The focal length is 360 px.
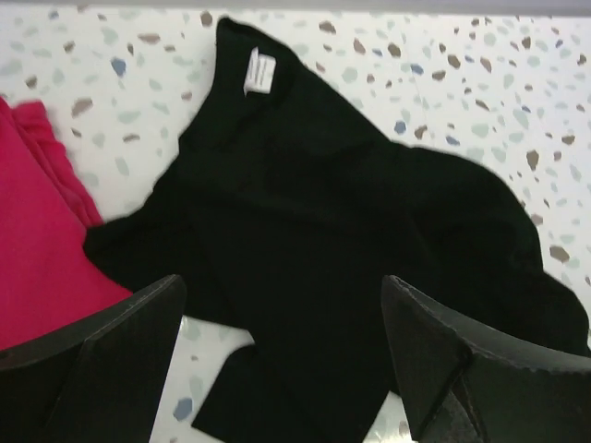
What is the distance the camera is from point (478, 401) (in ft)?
0.228

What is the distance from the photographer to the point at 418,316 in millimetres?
102

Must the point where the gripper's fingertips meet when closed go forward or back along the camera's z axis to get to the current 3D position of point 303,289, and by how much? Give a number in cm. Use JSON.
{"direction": "forward", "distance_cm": 13.8}

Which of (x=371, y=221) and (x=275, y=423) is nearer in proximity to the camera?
(x=275, y=423)

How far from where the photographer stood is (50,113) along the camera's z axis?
310 mm

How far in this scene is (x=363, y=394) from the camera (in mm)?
270

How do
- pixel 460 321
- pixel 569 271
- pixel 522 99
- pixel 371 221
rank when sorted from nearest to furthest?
pixel 460 321
pixel 371 221
pixel 569 271
pixel 522 99

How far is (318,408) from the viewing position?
10.41 inches

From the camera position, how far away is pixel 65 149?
0.294 meters

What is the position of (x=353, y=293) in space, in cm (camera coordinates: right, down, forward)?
(4.1, 5.4, 28.5)

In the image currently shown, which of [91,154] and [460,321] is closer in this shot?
[460,321]

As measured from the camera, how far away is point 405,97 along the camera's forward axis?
1.237 ft

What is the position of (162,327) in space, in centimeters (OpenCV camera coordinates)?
(-4.8, 3.5, 12.3)

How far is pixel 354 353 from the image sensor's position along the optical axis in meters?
0.275

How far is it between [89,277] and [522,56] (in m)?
0.506

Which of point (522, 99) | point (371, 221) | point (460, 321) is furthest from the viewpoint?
point (522, 99)

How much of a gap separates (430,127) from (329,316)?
223mm

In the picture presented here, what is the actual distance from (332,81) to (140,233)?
23.8 cm

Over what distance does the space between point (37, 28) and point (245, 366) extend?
14.31 inches

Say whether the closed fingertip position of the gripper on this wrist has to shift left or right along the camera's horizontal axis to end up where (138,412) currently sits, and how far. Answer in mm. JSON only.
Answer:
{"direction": "left", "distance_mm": 40}

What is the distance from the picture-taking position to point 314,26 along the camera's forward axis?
38.9 centimetres

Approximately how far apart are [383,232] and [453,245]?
57 mm

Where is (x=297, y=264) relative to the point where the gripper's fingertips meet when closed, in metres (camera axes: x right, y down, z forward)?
(0.005, 0.008, 0.142)

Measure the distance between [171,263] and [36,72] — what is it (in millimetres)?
224

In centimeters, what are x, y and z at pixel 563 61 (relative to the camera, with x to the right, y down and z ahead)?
(31.9, -19.8, 43.2)

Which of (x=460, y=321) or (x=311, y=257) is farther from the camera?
(x=311, y=257)

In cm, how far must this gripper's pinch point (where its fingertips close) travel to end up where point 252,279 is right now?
13.8
